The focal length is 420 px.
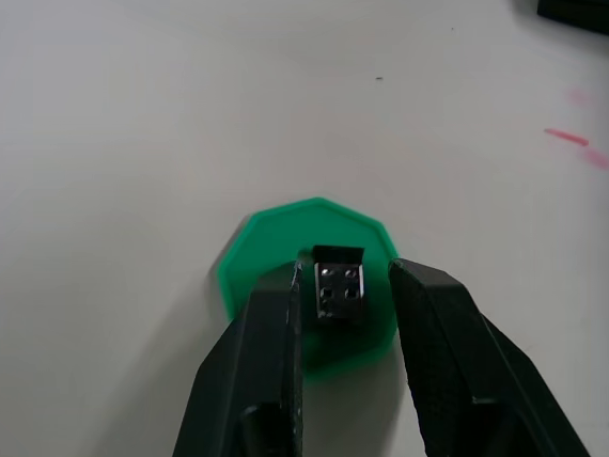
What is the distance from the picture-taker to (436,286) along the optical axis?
0.248ft

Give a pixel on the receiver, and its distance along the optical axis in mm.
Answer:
[339,289], 101 mm

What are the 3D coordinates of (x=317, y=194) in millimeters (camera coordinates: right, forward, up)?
(4, 130, 10)

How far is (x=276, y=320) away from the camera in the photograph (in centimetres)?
6.9

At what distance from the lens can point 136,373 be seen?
0.338ft

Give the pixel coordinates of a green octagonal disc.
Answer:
(269, 263)

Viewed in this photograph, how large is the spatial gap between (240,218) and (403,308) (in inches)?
2.27

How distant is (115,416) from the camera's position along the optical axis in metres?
0.098

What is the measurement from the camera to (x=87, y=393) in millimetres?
101

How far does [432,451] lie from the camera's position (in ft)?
0.235

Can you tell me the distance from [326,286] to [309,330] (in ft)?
0.037

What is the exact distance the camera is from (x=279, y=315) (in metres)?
0.070

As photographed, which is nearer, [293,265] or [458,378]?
[458,378]

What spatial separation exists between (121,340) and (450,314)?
0.269ft

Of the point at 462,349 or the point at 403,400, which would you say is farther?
the point at 403,400

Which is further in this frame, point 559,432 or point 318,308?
point 318,308

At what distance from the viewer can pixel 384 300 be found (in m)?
0.106

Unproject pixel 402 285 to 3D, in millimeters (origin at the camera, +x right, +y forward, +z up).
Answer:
(21, 89, -12)
